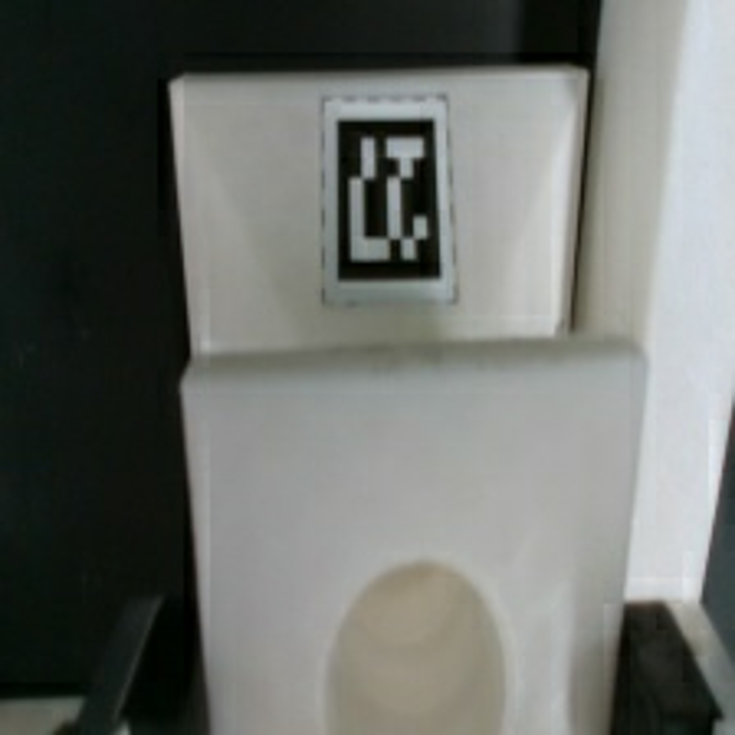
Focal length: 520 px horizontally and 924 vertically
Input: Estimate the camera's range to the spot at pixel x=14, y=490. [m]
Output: About 0.127 m.
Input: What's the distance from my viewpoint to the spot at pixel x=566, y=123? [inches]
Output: About 4.5 in from the camera.
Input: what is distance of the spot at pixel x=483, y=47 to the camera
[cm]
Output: Close to 11.5 cm.
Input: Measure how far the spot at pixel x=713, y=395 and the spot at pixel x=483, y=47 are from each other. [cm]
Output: approx 6.1 cm
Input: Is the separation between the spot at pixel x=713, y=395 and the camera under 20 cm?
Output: Yes.
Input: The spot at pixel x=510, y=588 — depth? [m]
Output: Maybe 0.082 m.
